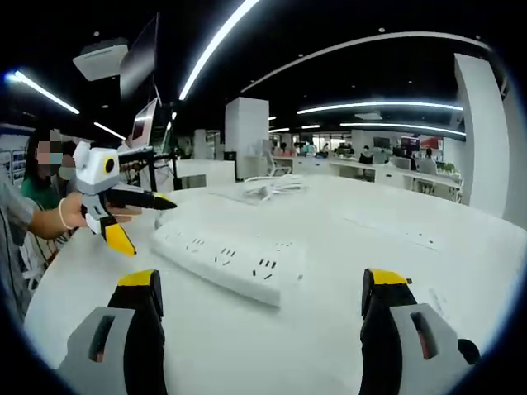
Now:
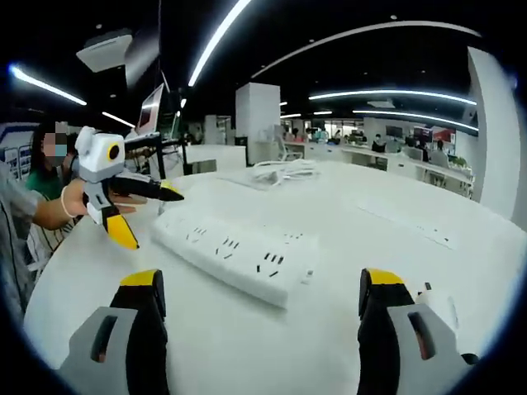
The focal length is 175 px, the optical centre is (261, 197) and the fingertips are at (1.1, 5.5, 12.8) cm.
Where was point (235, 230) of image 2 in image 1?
[230, 240]
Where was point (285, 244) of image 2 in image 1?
[277, 251]
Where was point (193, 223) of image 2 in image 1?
[190, 235]
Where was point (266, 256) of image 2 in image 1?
[260, 262]
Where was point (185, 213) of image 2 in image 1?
[182, 226]
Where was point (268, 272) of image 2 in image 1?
[263, 276]
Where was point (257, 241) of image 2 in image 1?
[251, 250]
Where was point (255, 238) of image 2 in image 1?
[249, 247]
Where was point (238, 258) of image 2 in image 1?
[235, 264]
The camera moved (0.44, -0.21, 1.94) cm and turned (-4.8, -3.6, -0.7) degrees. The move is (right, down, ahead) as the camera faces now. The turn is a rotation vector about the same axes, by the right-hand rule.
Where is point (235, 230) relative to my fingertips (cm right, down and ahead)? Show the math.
Match in image 1: (230, 240)
Lens distortion: small
With the camera's turn undone = (230, 240) rotated by (4.8, 3.6, 0.7) degrees = (241, 224)
Shift in x = 241 − 235 = 6 px, too small to triangulate
Estimated depth ≈ 18.6 cm
Right of the camera = (x − centre x) × depth / focal length = (235 − 261) × 18.6 / 175 = -2.8 cm
Down from the camera = (y − centre y) × depth / focal length = (230 − 197) × 18.6 / 175 = 3.5 cm
From the fingertips = (right, down, depth) − fingertips = (-2.8, 3.5, 18.6) − (1.1, 5.5, 12.8) = (-3.9, -2.0, 5.8) cm
Would closing now pinch that exact spot? no
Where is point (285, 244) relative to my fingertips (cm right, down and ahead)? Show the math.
Match in image 1: (277, 251)
Lens distortion: small
With the camera's turn undone = (277, 251) rotated by (4.8, 3.6, 0.7) degrees = (287, 236)
Shift in y = 236 − 244 = -8 px, too small to triangulate
Estimated depth ≈ 15.7 cm
Right of the camera = (x − centre x) × depth / focal length = (285 − 261) × 15.7 / 175 = 2.2 cm
Down from the camera = (y − centre y) × depth / focal length = (244 − 197) × 15.7 / 175 = 4.2 cm
From the fingertips = (right, down, depth) − fingertips = (2.2, 4.2, 15.7) − (1.1, 5.5, 12.8) = (1.1, -1.3, 2.9) cm
Would closing now pinch that exact spot? no
